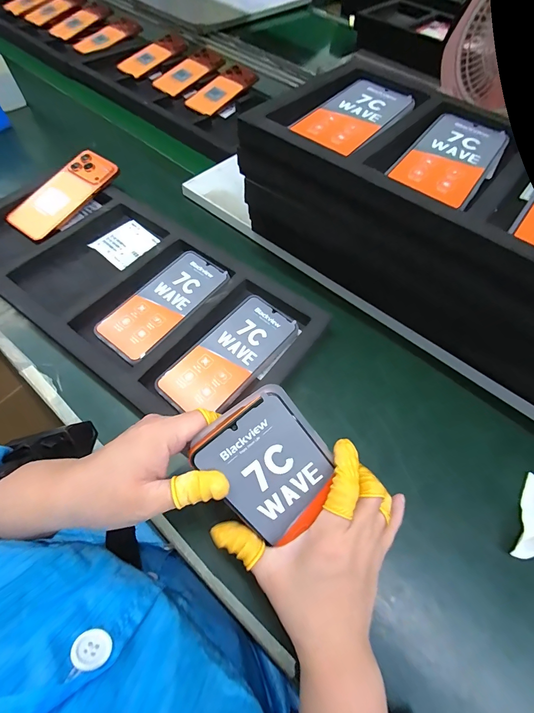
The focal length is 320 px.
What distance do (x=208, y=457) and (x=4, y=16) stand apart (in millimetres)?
1250

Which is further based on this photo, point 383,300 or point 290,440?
point 383,300

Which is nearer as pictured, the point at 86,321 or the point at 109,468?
the point at 109,468

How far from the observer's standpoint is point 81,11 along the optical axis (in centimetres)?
81.5

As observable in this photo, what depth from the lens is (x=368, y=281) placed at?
38.3 cm

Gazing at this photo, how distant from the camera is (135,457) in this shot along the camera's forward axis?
0.675 ft

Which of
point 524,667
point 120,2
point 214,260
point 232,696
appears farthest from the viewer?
point 120,2

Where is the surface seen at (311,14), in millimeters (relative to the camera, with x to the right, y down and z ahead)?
(142, -1086, 1030)

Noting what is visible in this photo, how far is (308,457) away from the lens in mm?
233

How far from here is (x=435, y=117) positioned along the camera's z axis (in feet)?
1.18

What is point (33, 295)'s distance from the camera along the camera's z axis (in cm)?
39.9

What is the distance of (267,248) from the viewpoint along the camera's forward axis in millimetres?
470

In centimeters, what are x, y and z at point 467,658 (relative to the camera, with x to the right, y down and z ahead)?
(16.6, 24.9, 26.8)

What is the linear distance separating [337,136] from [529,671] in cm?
50.2

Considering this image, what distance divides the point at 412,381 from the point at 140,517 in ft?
1.01

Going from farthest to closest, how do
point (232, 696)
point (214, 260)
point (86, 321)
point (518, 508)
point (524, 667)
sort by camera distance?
point (214, 260)
point (86, 321)
point (518, 508)
point (524, 667)
point (232, 696)

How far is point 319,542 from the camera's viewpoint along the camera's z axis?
21.3 cm

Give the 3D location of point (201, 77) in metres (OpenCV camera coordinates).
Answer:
(-0.139, -0.595, 0.693)

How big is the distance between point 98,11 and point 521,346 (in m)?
1.20

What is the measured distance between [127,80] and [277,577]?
0.92m

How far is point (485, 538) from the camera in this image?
30.7cm

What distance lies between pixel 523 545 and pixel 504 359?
172 mm

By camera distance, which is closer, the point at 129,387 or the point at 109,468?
the point at 109,468
